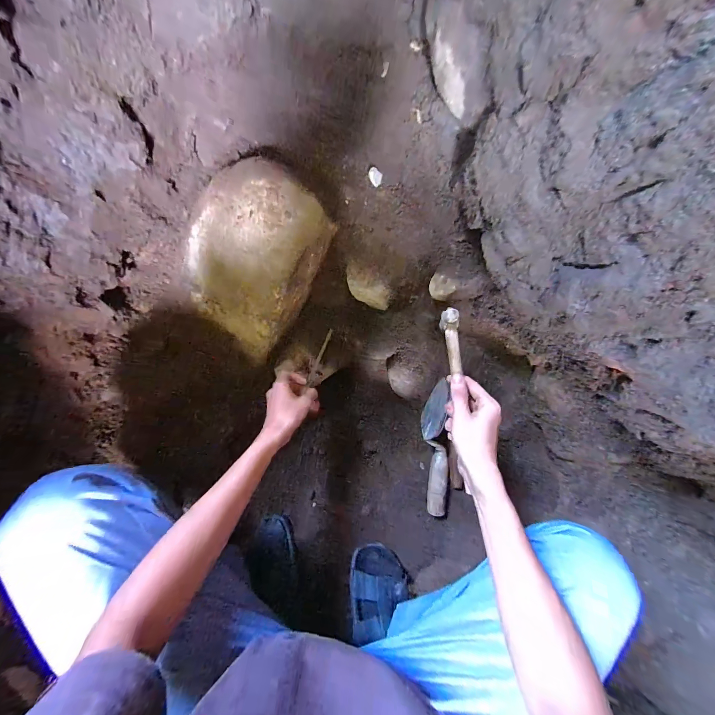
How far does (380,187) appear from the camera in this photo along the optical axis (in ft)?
1.854

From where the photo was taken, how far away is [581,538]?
382 millimetres

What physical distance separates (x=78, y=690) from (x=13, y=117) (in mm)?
564

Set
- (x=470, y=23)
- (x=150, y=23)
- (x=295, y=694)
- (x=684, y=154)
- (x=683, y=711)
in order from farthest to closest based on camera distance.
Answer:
(x=683, y=711) → (x=150, y=23) → (x=470, y=23) → (x=295, y=694) → (x=684, y=154)

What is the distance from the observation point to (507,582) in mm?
343

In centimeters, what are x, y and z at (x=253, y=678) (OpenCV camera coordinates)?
(-9.3, 28.4, 27.7)

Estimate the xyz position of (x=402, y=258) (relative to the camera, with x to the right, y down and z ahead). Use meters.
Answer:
(0.081, -0.179, 0.562)

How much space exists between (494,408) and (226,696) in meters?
0.387

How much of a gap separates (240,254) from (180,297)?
19.6 centimetres

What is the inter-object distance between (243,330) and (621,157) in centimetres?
56.1

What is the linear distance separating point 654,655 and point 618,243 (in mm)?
688

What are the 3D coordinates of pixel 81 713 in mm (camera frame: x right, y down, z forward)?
(-180, 232, 204)

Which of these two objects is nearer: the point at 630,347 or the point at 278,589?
the point at 630,347

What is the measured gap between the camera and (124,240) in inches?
19.91

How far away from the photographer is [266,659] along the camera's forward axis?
0.298m

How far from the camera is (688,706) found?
1.579 feet

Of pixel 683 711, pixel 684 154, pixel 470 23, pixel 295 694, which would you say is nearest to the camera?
pixel 684 154

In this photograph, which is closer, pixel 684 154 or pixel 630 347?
pixel 684 154

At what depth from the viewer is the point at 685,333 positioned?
30.0 cm

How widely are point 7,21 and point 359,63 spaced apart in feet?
1.343

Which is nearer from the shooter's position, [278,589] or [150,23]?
[150,23]

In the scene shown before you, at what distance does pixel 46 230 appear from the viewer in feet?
1.391

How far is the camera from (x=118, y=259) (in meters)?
0.512
